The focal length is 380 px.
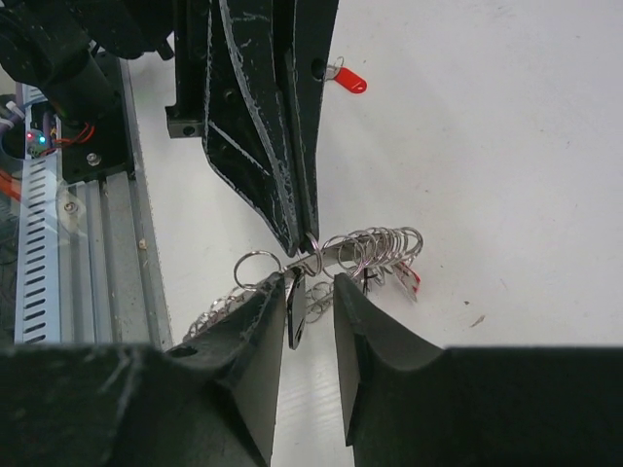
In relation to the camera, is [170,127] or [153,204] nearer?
[170,127]

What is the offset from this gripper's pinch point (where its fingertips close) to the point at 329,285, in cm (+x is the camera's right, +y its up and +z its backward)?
(1.5, -2.3, -16.6)

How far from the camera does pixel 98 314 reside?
32.0 cm

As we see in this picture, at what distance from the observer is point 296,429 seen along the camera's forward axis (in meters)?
0.267

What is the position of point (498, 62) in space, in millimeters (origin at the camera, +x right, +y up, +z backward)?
(216, 202, -436)

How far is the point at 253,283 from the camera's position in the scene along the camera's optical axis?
12.71 inches

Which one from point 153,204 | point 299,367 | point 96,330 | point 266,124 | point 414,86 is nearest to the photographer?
point 266,124

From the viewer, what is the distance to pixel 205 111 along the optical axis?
0.184 meters

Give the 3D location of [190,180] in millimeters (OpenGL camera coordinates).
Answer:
(-123, 56, -380)

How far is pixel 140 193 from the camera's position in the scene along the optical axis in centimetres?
37.8

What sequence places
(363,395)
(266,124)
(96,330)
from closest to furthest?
1. (363,395)
2. (266,124)
3. (96,330)

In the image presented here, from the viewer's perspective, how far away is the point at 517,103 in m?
0.403

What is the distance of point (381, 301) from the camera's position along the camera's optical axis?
1.012 ft

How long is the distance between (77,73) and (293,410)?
1.217 ft

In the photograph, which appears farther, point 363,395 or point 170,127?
point 170,127

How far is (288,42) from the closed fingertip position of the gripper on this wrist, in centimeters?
10.1

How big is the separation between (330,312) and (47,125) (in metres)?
0.394

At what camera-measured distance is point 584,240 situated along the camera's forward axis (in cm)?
32.3

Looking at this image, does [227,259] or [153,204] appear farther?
[153,204]

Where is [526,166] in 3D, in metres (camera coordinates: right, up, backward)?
(0.206, 0.067, -0.363)

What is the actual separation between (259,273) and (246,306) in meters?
0.223

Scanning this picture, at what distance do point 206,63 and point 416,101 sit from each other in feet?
0.974

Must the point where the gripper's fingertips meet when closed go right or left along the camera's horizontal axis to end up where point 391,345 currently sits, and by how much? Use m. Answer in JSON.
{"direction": "right", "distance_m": 0.018}

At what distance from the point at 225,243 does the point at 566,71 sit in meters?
0.420

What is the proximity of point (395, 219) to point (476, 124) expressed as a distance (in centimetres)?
14.8

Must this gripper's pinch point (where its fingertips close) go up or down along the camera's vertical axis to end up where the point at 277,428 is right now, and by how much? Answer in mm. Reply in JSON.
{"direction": "down", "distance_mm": 120}

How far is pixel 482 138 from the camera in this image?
0.383m
